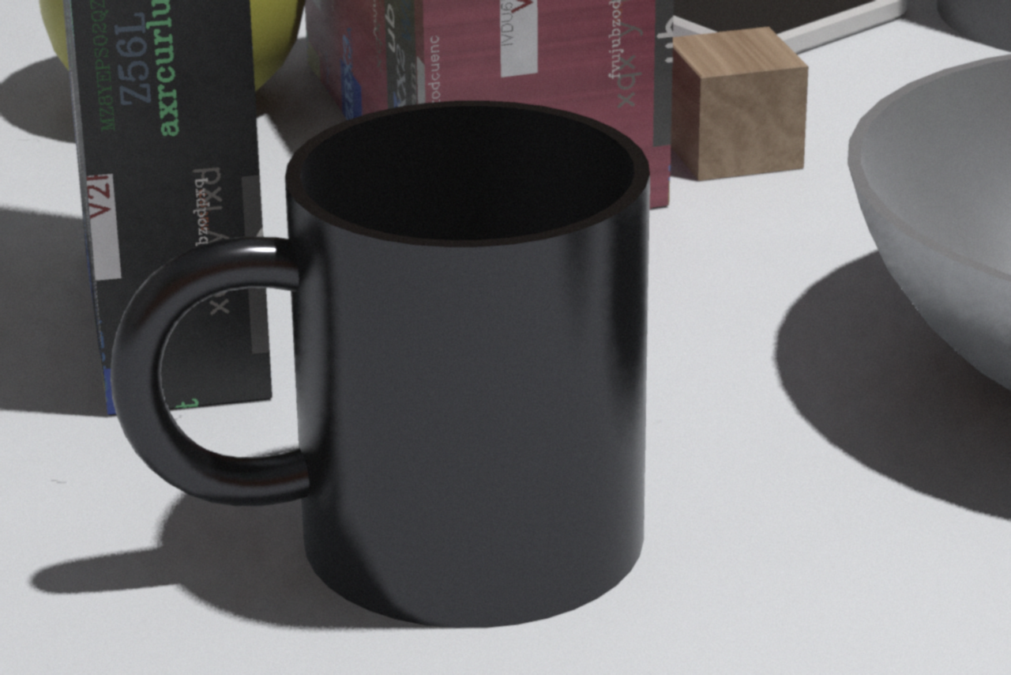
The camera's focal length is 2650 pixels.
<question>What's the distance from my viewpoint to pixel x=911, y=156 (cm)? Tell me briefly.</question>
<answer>Estimated at 63 cm.</answer>
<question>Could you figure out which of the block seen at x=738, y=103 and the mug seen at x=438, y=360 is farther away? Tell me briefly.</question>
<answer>That's the block.</answer>
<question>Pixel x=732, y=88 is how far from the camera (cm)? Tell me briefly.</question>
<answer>About 70 cm from the camera.</answer>
